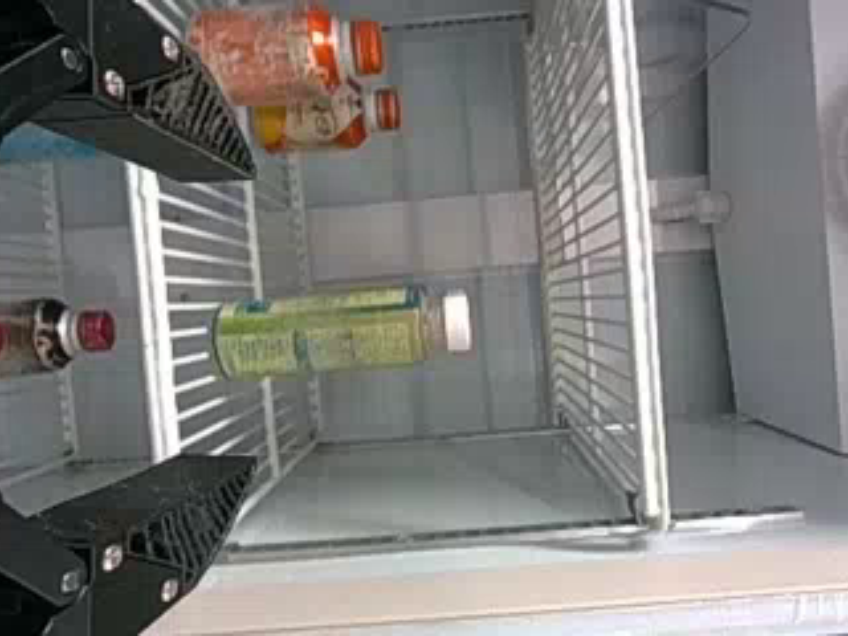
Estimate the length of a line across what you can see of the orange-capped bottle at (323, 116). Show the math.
Physical span ≈ 13.0 cm
Endpoints: (254, 122), (399, 111)
Apparent span = √((399 − 254)² + (122 − 111)²) = 145 px
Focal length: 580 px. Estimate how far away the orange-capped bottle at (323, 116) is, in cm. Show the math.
Distance from the camera = focal length × physical span ÷ apparent span = 580 × 13.0 ÷ 145 = 52.0 cm
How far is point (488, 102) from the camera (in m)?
0.666
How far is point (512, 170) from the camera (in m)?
0.668
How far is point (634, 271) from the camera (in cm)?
32.3
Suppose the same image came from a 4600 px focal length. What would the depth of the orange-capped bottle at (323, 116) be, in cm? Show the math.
Distance from the camera = focal length × physical span ÷ apparent span = 4600 × 13.0 ÷ 145 = 412.4 cm
